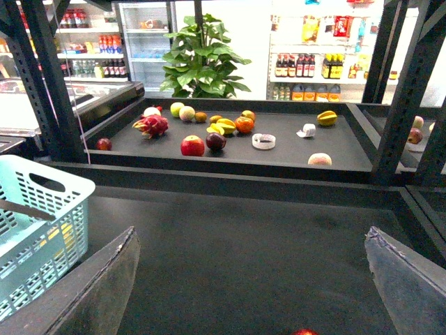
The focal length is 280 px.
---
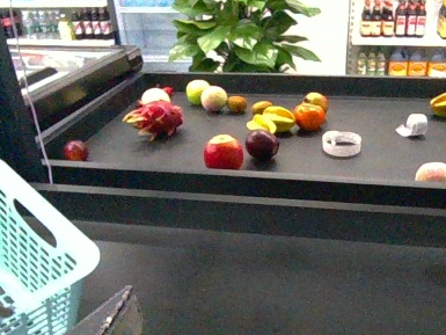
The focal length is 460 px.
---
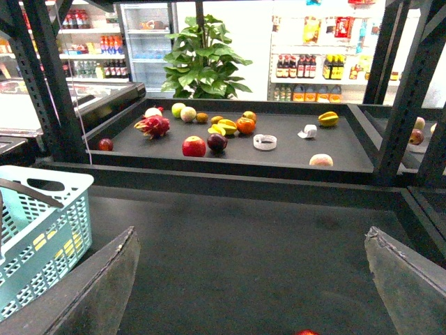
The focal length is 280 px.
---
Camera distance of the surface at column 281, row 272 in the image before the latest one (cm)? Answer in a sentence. The distance from the camera to the surface at column 281, row 272 in the image before the latest one is 76.7 cm.
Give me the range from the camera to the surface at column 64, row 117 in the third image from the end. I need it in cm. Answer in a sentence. Relative to the camera, the surface at column 64, row 117 in the third image from the end sits at a depth of 88.7 cm.
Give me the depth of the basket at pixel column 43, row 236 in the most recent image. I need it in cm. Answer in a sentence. The image puts the basket at pixel column 43, row 236 in the most recent image at a depth of 50.0 cm.
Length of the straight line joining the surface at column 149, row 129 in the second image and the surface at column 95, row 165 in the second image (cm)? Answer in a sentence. Taking depth into account, the surface at column 149, row 129 in the second image and the surface at column 95, row 165 in the second image are 27.6 cm apart.
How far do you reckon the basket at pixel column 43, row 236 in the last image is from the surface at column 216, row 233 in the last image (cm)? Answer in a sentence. The segment joining the basket at pixel column 43, row 236 in the last image and the surface at column 216, row 233 in the last image has a length of 39.1 cm.
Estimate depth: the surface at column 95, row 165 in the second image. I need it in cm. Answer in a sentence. The depth of the surface at column 95, row 165 in the second image is 104.9 cm.
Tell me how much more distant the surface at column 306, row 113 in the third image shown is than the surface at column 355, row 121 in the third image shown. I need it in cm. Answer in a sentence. Along the optical axis, the surface at column 306, row 113 in the third image shown is offset behind the surface at column 355, row 121 in the third image shown by 22.4 cm.
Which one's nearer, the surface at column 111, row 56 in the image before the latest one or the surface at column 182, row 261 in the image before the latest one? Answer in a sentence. Out of the surface at column 111, row 56 in the image before the latest one and the surface at column 182, row 261 in the image before the latest one, closest to the camera is the surface at column 182, row 261 in the image before the latest one.
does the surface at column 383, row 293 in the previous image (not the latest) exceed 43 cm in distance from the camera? yes
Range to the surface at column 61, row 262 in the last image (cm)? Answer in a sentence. Looking through the camera, the surface at column 61, row 262 in the last image is about 56.1 cm away.
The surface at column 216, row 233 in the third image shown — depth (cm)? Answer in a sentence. The estimated depth of the surface at column 216, row 233 in the third image shown from the camera is 73.4 cm.
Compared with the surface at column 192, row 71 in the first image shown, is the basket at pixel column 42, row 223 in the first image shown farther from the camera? no
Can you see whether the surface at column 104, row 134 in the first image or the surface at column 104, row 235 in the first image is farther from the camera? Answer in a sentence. In terms of distance to the camera, between the surface at column 104, row 134 in the first image and the surface at column 104, row 235 in the first image the larger belongs to the surface at column 104, row 134 in the first image.
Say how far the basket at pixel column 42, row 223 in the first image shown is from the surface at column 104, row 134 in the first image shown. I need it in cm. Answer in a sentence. The straight-line distance between the basket at pixel column 42, row 223 in the first image shown and the surface at column 104, row 134 in the first image shown is 87.0 cm.
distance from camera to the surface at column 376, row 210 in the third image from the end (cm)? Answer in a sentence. Measured from the camera, the surface at column 376, row 210 in the third image from the end is 78.8 cm away.
